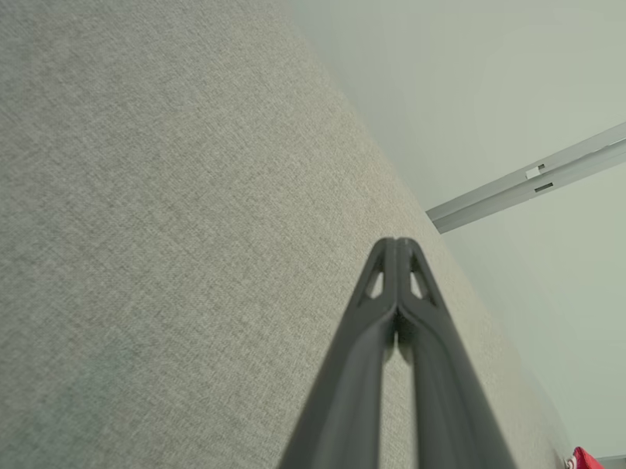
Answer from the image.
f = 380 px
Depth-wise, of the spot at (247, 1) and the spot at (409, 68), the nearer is the spot at (247, 1).
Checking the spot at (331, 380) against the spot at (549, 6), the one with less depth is the spot at (331, 380).
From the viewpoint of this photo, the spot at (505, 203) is 72.0 cm away.
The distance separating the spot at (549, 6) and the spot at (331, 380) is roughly 67.5 cm.
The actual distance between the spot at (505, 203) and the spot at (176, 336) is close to 71.8 cm.
